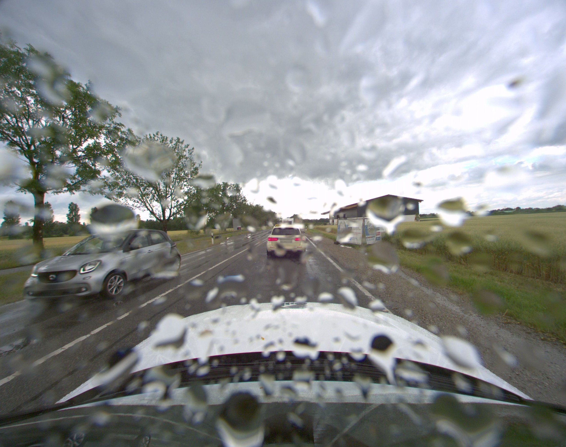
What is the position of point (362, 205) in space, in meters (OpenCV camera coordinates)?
(27.07, -5.98, 75.53)

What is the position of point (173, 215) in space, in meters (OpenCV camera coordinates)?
(-15.78, -0.99, 29.48)

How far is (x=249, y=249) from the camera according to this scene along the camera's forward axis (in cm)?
1290

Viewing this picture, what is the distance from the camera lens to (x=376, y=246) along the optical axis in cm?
1399

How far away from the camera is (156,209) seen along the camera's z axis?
29.8 metres

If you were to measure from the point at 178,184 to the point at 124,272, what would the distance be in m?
26.4

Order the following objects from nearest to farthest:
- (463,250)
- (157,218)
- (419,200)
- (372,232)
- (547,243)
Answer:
(547,243) → (463,250) → (372,232) → (157,218) → (419,200)

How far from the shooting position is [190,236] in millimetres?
36117

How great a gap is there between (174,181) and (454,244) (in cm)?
3020

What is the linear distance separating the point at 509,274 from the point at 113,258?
10.8 meters

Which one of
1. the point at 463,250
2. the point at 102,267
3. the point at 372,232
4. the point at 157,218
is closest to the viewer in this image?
the point at 102,267

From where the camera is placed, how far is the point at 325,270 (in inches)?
267

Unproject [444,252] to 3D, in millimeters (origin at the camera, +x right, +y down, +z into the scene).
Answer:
(6816, 1297, 9169)

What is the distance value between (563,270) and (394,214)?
76664 mm

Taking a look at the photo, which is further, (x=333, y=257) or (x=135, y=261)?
(x=333, y=257)

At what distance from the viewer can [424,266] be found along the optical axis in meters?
6.63

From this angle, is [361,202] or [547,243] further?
[361,202]

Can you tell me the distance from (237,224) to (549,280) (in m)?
44.1

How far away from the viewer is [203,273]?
6.85 metres

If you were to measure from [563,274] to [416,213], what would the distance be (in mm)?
74336

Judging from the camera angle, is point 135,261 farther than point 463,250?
No

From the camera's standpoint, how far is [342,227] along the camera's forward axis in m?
16.3

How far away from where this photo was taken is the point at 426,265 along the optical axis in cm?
653
